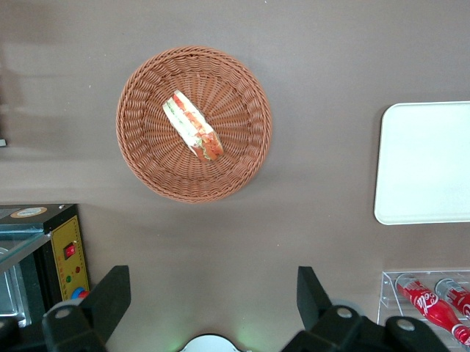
Is the basket at (x=147, y=81) too big across to fit between gripper fingers set to 10 centimetres?
Answer: Yes
Centring the basket at (x=147, y=81) horizontally in the frame: does it need to travel right or left?
Answer: right
As seen in the frame, should the sandwich be carried up or down to reach the basket at (x=147, y=81)?
Answer: up
